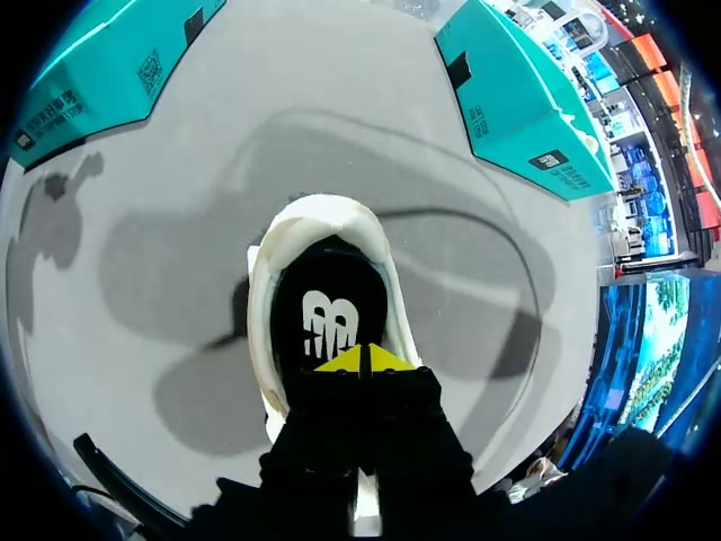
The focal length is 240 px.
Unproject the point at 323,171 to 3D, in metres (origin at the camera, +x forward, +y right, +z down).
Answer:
(0.203, -0.038, -0.079)

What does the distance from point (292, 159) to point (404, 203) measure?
0.378ft

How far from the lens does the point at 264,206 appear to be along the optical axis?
0.596ft

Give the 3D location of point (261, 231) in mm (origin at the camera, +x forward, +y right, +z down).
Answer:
(180, -84, -23)

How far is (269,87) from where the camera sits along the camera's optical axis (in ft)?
0.615

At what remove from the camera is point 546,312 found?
32.2 centimetres

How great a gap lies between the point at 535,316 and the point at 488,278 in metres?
0.146

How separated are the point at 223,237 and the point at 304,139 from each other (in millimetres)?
115

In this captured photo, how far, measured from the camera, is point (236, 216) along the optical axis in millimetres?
172

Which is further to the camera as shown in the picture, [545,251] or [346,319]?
[545,251]

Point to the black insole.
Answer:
(330,311)

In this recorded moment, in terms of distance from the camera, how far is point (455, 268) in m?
0.246

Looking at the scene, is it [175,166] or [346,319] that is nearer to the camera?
[346,319]

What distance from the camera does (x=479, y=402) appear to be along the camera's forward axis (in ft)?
0.818

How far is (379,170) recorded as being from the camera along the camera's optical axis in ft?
0.731

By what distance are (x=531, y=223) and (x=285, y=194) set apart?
0.358 metres

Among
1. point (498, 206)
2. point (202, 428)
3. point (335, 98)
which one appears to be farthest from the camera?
point (498, 206)

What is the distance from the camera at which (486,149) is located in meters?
0.258
